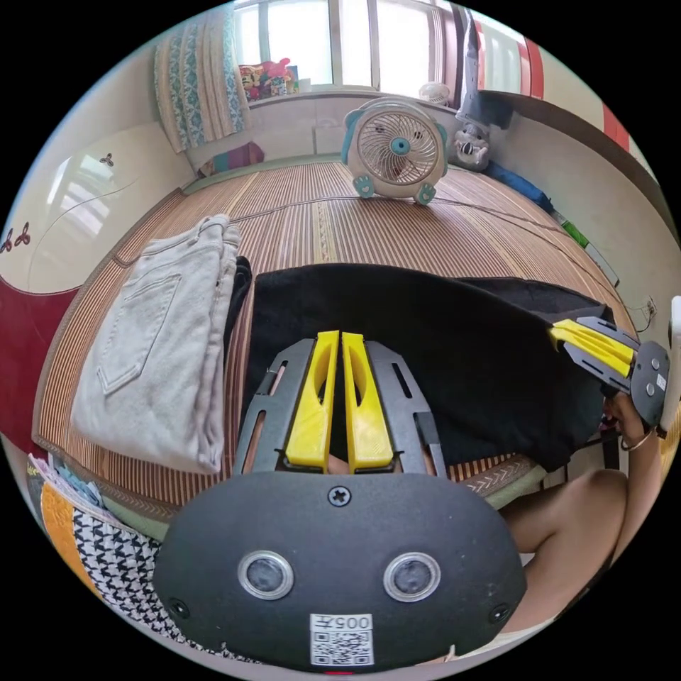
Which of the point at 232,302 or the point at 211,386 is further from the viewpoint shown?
the point at 232,302

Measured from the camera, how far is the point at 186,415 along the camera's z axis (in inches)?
5.26

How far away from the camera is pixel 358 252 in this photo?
384 millimetres

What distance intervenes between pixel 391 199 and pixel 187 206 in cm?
104.9

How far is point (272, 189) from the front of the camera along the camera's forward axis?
2.157ft

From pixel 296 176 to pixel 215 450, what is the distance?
110.8 centimetres

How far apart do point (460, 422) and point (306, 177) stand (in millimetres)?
1059

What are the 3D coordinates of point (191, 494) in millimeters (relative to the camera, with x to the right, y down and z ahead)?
(-217, 212, 185)

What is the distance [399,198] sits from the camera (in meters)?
0.552

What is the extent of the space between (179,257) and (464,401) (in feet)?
1.479

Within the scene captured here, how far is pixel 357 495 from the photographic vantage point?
4.8 centimetres

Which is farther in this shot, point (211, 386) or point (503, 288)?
point (503, 288)

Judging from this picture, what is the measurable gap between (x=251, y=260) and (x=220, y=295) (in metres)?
0.214

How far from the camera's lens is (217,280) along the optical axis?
22.0cm

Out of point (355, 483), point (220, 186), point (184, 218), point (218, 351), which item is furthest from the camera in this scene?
point (220, 186)

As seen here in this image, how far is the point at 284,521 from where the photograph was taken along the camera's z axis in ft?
0.134

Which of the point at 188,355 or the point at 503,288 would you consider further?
the point at 503,288

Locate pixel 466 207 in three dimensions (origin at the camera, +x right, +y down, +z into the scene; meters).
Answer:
(0.457, -0.515, 0.552)

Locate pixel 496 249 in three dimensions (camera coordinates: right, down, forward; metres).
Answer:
(0.420, -0.266, 0.415)

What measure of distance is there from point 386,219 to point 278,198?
0.423 meters

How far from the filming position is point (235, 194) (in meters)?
0.680

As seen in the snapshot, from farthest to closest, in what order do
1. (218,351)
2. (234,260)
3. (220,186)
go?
(220,186) → (234,260) → (218,351)

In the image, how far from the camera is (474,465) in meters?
0.209
